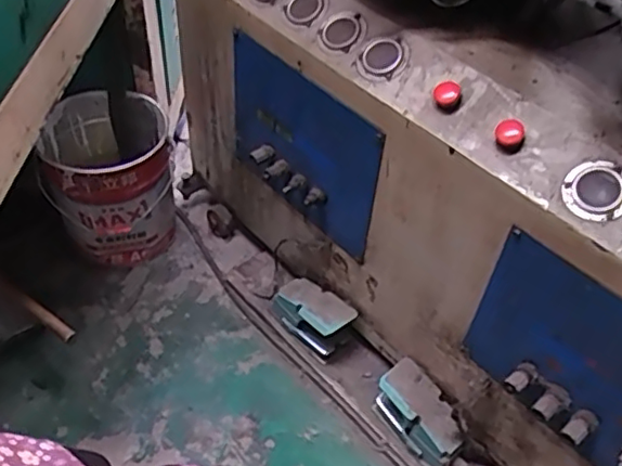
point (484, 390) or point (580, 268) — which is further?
point (484, 390)

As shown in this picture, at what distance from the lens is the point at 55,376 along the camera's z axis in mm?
1429

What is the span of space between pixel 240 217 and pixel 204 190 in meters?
0.194

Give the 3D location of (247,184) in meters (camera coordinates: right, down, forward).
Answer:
(-0.156, -0.119, 1.586)

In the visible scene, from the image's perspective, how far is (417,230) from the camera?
1131 mm

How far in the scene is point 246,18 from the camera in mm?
1253

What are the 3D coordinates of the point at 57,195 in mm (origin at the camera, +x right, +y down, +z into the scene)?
(-593, -88, 1508)

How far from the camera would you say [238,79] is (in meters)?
1.378

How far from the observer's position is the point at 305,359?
1.470m

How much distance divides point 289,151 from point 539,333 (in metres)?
0.615

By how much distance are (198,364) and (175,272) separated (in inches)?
11.48

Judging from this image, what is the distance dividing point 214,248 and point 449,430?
0.780 meters

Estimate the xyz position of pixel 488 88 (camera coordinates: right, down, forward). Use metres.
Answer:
(0.270, -0.220, 0.979)

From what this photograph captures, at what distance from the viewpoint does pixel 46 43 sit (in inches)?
38.20

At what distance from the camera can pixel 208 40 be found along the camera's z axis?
4.639ft

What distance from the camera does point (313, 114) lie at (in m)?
1.213

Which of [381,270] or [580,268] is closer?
[580,268]

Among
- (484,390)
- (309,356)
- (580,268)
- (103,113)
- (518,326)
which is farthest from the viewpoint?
(103,113)

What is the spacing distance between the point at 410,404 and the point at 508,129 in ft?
1.995

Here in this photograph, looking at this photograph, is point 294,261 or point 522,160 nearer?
point 522,160

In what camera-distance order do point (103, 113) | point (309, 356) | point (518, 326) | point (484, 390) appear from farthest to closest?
point (103, 113) → point (309, 356) → point (484, 390) → point (518, 326)

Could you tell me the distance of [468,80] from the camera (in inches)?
39.04

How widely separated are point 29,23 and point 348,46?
19.78 inches
